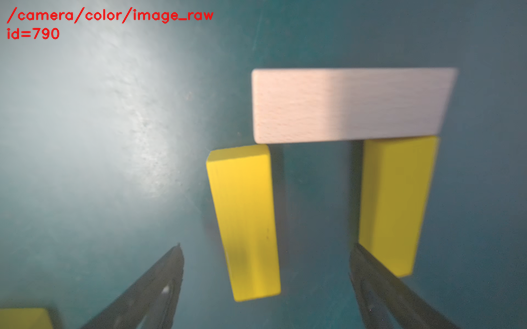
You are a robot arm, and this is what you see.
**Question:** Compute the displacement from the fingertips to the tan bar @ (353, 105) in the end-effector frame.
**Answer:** Expressed in the hand's own frame, the displacement to the tan bar @ (353, 105) is 3.8 cm right, 7.2 cm up and 1.8 cm forward.

